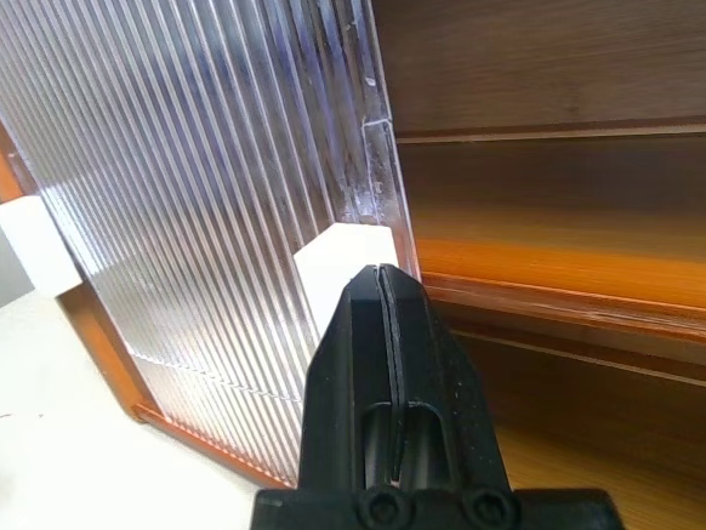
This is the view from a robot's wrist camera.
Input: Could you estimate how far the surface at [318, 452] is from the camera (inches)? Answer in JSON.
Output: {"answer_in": 2.6}
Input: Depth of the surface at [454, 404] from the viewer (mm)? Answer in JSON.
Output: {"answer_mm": 70}
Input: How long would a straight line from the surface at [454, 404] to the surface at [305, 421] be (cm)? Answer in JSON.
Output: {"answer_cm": 2.2}
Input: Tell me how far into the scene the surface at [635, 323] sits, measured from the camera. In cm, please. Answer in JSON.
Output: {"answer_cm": 23.0}
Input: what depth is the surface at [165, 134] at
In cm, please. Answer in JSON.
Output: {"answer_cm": 19.6}
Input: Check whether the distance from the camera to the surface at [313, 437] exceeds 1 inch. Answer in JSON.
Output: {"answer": true}
